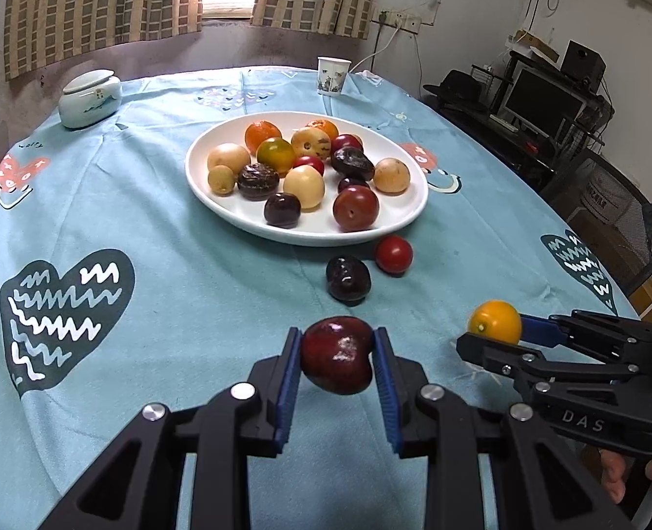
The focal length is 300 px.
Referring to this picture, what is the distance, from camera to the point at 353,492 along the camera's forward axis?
0.415 feet

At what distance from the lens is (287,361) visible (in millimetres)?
96

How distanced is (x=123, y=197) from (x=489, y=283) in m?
0.381

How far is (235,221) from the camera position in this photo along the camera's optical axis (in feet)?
0.701

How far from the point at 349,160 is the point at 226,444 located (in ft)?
0.892

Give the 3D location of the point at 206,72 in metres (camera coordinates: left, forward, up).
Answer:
(0.299, 0.584, 0.472)

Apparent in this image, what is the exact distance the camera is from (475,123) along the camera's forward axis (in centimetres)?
105.9

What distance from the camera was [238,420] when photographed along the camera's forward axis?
2.72 inches

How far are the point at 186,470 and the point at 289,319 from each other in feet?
0.396

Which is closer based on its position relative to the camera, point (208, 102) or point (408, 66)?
point (208, 102)

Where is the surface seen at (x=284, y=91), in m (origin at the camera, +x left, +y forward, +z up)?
(0.088, 0.539, 0.356)

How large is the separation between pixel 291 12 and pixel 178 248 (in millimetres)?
1043

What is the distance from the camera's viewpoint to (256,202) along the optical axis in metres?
0.272

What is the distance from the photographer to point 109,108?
1.242 feet

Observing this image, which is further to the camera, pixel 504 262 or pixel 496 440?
pixel 504 262

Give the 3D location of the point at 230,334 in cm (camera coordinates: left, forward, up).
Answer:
(6.2, 18.4, -4.5)

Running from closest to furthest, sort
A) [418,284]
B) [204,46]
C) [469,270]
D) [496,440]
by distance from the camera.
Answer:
[496,440] → [418,284] → [469,270] → [204,46]

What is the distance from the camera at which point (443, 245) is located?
285 mm

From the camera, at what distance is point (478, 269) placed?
0.268 m

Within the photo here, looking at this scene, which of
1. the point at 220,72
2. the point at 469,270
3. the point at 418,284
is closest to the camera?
the point at 418,284

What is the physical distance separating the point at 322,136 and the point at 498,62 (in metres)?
1.593

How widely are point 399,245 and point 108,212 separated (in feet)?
0.914

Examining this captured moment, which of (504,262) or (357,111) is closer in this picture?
(504,262)
